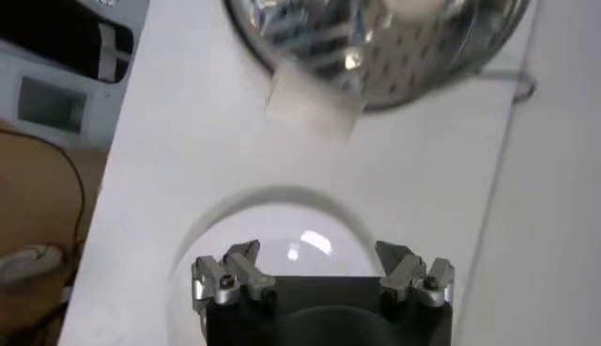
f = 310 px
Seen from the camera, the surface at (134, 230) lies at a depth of 436 millimeters.
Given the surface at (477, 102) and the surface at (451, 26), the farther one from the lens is the surface at (477, 102).
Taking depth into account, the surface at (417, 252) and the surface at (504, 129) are 255 millimeters apart.
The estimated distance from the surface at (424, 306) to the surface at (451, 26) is 289 millimeters.
